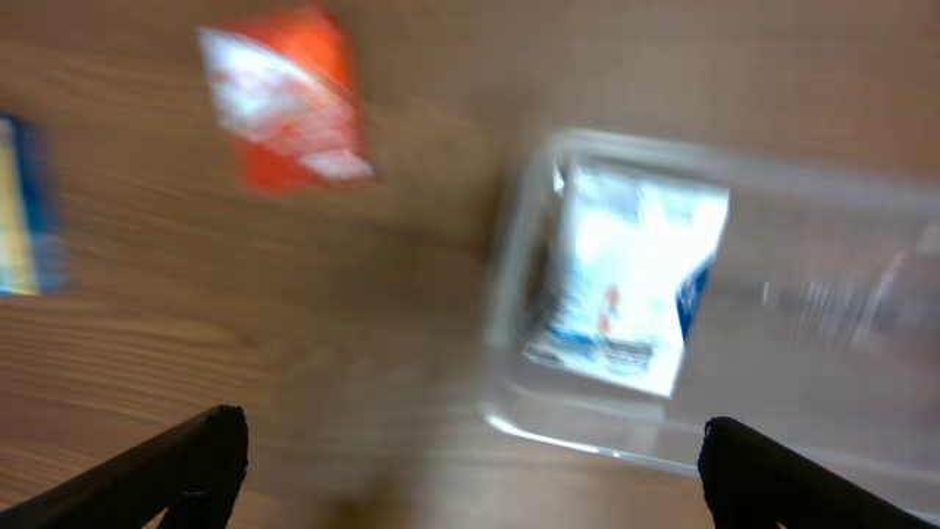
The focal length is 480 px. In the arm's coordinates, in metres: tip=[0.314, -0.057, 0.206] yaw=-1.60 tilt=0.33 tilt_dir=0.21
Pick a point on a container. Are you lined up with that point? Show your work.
Container: at (811, 360)
Where the gripper would land: (497, 275)
Error right in the image ≈ 0.196 m
Error up in the image ≈ -0.050 m
Image right, in the arm's axes = (cos(yaw), sin(yaw)) = (cos(-1.60), sin(-1.60)) = (-0.029, -1.000)
Image up, in the arm's axes = (-sin(yaw), cos(yaw)) = (1.000, -0.029)
Move = error right * image right + error up * image up = 0.196 * (-0.029, -1.000) + (-0.050) * (1.000, -0.029) = (-0.056, -0.195) m
Target = tip + move = (0.314, -0.057) + (-0.056, -0.195) = (0.258, -0.252) m
Distance to move = sqrt((-0.056)^2 + (-0.195)^2) = 0.203 m
Lined up (within 0.02 m)? 0.203 >= 0.02, so no
